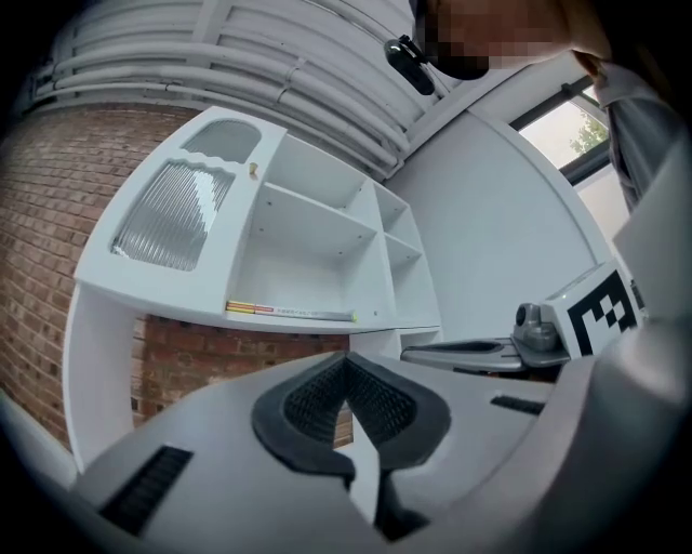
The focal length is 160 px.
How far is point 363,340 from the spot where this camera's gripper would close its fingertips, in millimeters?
452

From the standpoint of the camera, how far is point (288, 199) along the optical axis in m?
0.398

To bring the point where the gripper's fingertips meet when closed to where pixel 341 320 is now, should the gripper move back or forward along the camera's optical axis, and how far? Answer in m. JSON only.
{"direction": "forward", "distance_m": 0.229}

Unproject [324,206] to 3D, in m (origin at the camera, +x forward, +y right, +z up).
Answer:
(0.441, -0.058, 0.200)

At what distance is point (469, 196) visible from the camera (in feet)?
2.699

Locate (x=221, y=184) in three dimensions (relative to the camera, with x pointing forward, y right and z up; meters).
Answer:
(0.275, -0.269, 0.199)

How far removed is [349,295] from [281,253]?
0.301m

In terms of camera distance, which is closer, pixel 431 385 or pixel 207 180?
pixel 431 385

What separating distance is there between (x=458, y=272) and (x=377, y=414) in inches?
39.20

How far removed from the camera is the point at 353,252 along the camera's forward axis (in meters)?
0.647

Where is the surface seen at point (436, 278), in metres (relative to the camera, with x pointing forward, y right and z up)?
(0.945, 0.571, -0.016)

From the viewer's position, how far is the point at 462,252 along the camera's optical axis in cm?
83.1

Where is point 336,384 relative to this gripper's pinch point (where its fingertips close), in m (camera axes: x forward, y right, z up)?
(-0.017, -0.013, -0.016)

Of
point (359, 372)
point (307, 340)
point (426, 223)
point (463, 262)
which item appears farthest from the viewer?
point (426, 223)

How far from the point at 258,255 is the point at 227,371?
0.396 m

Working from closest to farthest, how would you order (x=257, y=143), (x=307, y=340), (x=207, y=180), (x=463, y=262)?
(x=207, y=180) < (x=257, y=143) < (x=307, y=340) < (x=463, y=262)

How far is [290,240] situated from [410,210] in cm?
65.4

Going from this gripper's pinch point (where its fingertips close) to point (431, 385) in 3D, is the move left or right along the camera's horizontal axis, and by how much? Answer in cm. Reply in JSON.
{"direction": "right", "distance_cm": 3.2}

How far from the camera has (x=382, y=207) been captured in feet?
2.689

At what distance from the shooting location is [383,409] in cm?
6.9

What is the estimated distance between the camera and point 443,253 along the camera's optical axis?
92.9 centimetres

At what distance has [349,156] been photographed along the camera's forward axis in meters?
1.172

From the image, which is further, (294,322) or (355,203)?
(355,203)

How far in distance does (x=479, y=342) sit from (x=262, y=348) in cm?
57.8

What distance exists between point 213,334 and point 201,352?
0.220 ft

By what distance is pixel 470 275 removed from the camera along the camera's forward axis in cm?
76.8
